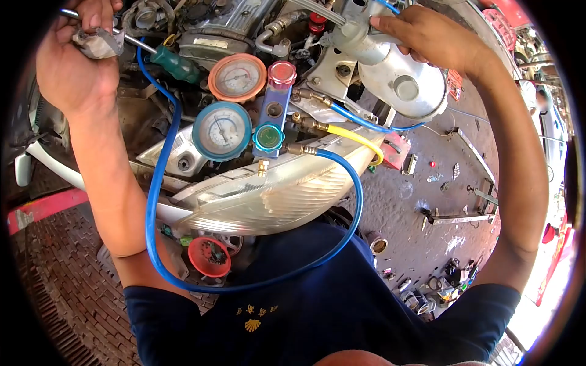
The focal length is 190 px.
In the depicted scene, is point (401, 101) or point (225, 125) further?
point (401, 101)

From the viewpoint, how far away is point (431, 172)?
1.476 meters

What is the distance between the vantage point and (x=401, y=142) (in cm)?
113.3

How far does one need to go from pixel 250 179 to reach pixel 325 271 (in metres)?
0.195

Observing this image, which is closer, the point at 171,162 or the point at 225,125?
the point at 225,125

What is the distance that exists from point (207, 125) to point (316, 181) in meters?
0.183

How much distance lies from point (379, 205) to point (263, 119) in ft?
5.079

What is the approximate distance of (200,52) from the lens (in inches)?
11.63

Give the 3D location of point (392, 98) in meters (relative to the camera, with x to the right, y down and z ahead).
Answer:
(0.172, -0.145, 0.264)

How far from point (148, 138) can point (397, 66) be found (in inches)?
21.53

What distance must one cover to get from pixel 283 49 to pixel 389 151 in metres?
1.155

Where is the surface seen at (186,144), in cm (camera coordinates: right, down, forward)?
(-16.6, -6.1, 25.5)

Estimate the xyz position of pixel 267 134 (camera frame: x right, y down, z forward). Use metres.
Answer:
(-0.027, -0.054, 0.204)

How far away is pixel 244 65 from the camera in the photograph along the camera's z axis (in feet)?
0.750

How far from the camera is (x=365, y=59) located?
21.1 centimetres

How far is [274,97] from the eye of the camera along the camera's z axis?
233mm

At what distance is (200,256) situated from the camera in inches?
52.06

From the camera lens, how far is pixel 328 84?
0.285m

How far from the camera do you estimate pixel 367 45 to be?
0.182m

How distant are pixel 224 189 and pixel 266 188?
64 mm
